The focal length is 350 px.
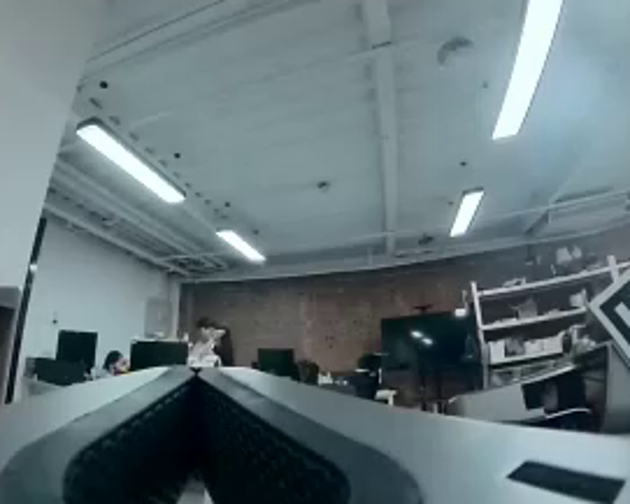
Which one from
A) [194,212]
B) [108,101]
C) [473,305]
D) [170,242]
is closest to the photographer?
[108,101]

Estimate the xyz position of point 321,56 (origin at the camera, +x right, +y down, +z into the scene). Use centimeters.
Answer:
(10.1, -121.0, 203.9)

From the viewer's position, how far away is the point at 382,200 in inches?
166.42

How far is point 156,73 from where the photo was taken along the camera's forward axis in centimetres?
191.0

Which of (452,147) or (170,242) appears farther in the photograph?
(170,242)

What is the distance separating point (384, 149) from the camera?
2.819 m

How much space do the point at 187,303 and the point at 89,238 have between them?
1975 mm

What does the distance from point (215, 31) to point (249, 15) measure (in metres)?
0.225

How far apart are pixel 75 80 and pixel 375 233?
14.517 ft

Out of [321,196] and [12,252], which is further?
[321,196]

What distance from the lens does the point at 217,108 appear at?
2352 mm

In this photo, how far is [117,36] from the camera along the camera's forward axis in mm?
1550

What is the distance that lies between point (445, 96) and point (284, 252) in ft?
10.408

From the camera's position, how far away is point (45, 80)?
0.921 meters

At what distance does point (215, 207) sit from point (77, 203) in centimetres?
173.3

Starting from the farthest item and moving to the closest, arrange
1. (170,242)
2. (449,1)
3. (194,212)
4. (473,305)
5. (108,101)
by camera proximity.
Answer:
1. (473,305)
2. (170,242)
3. (194,212)
4. (108,101)
5. (449,1)

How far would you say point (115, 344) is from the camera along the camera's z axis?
4.411 m

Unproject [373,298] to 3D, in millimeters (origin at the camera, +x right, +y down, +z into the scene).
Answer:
(844, 673, 5330)

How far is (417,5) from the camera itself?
174.9 cm

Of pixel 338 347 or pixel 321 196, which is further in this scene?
pixel 338 347

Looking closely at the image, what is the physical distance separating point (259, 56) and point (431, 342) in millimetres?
4247

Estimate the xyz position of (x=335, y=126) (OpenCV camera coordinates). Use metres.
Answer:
(0.200, -0.993, 2.765)

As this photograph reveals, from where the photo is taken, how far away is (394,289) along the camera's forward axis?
5.349 metres
